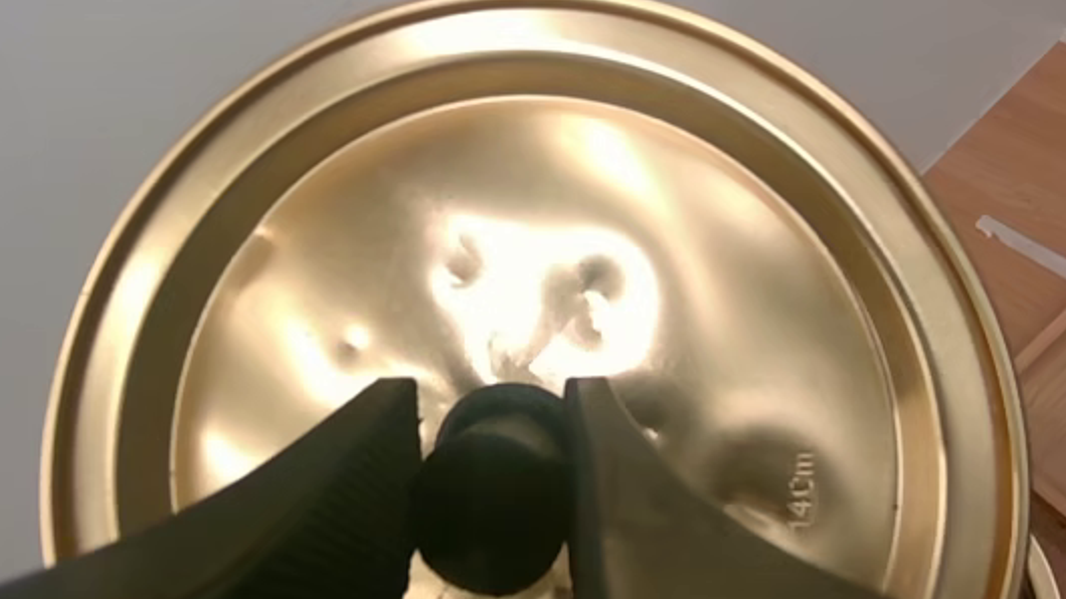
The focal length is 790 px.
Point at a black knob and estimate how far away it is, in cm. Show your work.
Location: (491, 481)
Endpoints: (490, 386), (490, 593)
Size in pixels = 593 - 386 = 207 px
True size ~ 3.0 cm
Distance from the camera = focal length * true size / size in pixels = 790 * 3.0 / 207 = 11.4 cm
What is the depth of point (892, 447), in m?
0.135
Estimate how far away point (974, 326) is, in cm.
12.8
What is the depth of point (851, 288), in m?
0.137
